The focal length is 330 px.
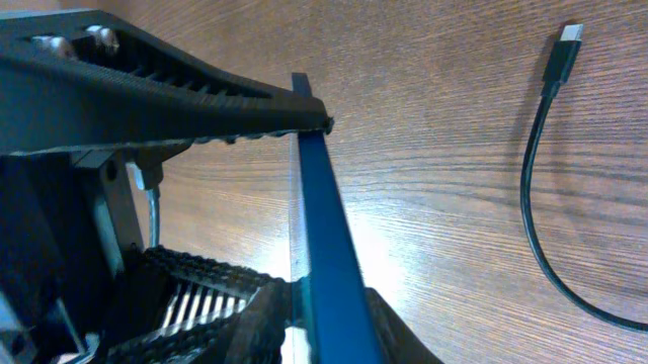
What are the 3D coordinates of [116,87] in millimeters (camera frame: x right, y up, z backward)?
(-40, 19, -65)

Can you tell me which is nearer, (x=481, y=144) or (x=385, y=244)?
(x=481, y=144)

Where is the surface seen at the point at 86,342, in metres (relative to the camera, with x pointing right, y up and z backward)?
(-0.083, -0.058, -0.116)

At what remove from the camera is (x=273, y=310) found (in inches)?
3.47

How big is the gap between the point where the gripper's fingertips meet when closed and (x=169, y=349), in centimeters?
6.2

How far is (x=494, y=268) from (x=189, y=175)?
38.1 centimetres

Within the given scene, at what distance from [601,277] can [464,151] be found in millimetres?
94

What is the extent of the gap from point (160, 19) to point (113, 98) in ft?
1.349

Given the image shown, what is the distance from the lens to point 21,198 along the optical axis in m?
0.081

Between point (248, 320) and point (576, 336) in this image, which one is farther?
point (576, 336)

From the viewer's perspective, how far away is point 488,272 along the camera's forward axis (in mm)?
205

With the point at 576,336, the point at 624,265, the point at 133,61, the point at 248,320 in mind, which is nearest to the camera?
the point at 248,320

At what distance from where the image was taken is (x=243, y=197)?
1.216 ft

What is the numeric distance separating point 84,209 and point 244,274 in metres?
0.067

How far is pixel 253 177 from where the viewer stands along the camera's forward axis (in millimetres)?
349

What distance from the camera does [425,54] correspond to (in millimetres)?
198

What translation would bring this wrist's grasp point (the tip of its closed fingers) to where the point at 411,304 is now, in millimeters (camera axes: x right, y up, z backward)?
(69, -60, -156)

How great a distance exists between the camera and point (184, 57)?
97 millimetres

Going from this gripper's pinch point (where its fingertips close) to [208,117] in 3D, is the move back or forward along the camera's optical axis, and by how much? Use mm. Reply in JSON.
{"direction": "back", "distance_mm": 19}

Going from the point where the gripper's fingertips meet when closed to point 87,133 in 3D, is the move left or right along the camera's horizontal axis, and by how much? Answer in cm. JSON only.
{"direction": "left", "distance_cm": 4.7}

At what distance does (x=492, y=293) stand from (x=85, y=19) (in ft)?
0.783

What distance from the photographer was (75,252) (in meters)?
0.111

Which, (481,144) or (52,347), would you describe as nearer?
(52,347)

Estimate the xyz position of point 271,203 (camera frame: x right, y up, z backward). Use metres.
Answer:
(-0.050, -0.023, -0.338)

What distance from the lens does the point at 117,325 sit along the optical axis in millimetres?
123

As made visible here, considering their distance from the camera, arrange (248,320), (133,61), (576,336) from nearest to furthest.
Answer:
(248,320) < (133,61) < (576,336)
